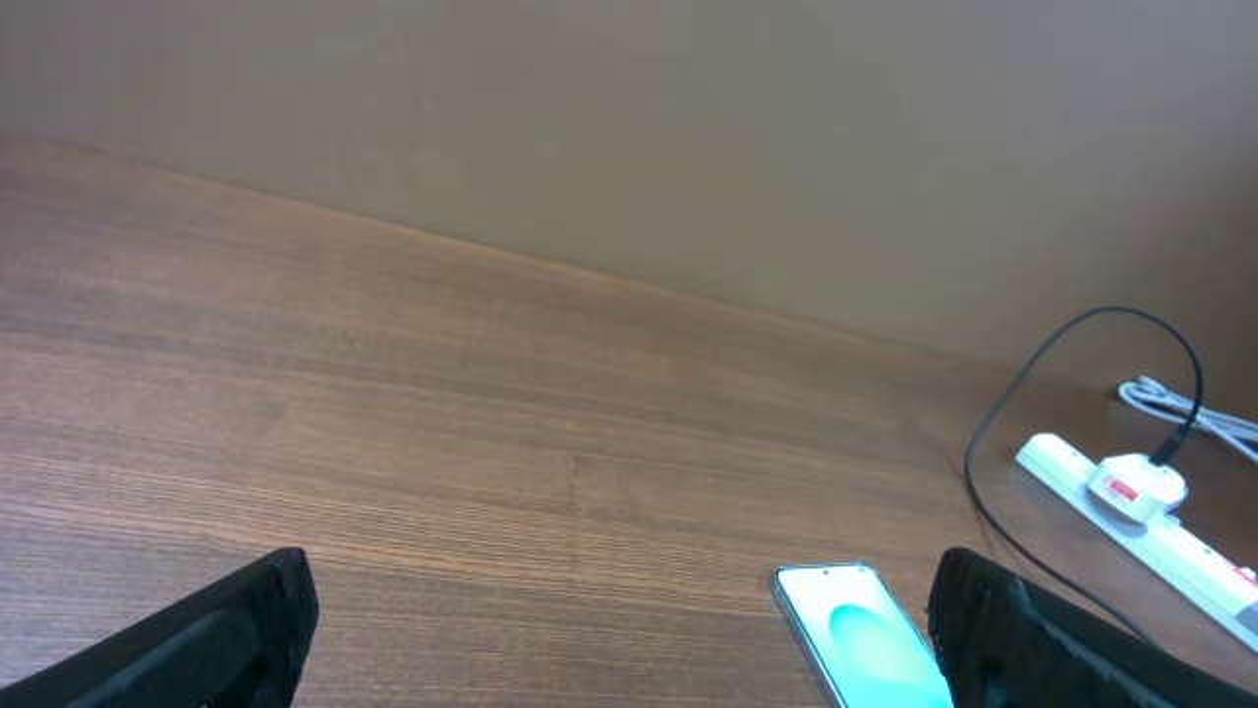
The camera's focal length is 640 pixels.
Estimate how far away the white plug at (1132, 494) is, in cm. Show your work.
Actual span ≈ 4.4 cm
Endpoints: (1121, 511), (1152, 464)
Apparent span = √((1152 - 1121)² + (511 - 464)²) = 56 px
Depth = focal length · actual span / apparent span = 640 · 4.4 / 56 = 50.3 cm
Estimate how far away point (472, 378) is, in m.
0.42
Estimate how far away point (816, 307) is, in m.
0.69
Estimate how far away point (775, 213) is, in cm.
62.5
